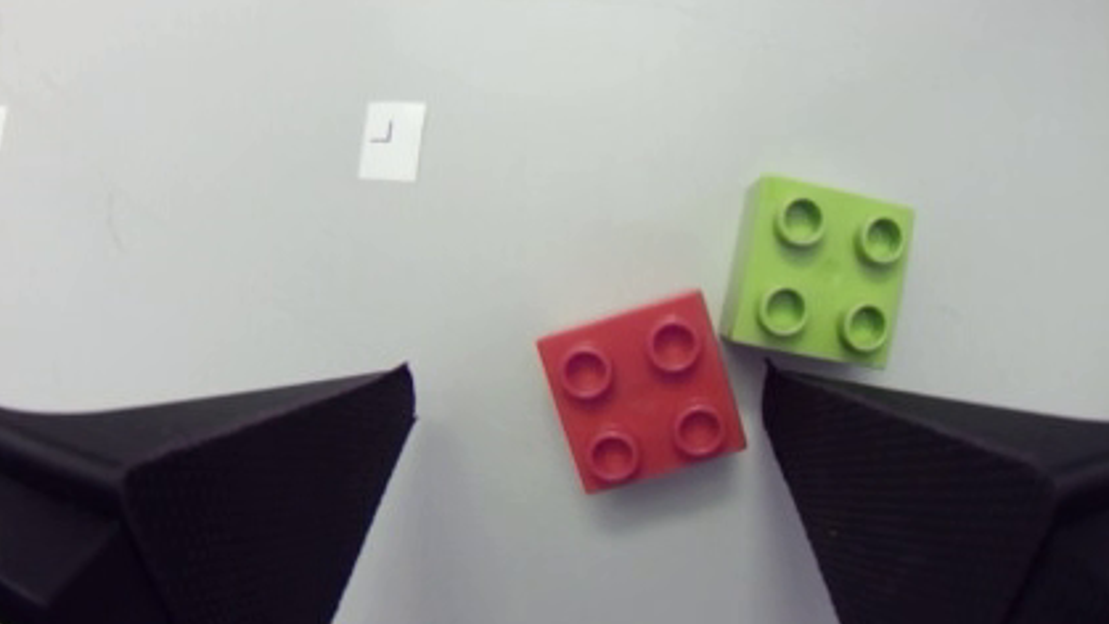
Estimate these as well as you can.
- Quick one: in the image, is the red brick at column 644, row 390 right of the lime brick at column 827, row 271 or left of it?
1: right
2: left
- 2: left
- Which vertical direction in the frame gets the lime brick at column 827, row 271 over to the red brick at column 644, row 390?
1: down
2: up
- 1: down
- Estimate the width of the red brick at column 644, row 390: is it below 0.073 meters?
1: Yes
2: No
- 1: Yes
